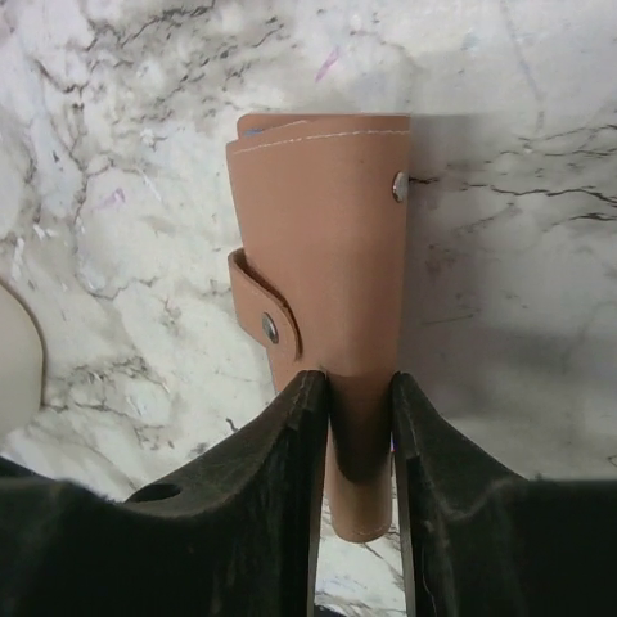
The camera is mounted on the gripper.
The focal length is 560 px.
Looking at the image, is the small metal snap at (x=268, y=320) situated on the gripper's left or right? Left.
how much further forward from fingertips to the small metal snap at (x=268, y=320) 0.9 inches.
